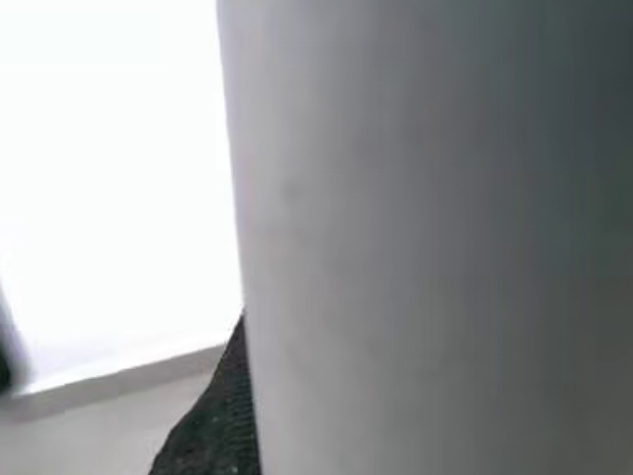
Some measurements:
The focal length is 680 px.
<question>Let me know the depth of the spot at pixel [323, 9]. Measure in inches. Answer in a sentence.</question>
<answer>The spot at pixel [323, 9] has a depth from the camera of 2 inches.</answer>
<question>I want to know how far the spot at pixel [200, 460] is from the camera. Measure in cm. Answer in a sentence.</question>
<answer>In camera coordinates, the spot at pixel [200, 460] has a depth of 7 centimeters.</answer>
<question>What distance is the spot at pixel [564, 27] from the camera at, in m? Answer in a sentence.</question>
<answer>The z-distance from the camera to the spot at pixel [564, 27] is 0.04 meters.</answer>
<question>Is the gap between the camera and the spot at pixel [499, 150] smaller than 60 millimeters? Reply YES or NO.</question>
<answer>YES</answer>
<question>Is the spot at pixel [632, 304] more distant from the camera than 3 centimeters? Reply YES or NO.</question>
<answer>YES</answer>
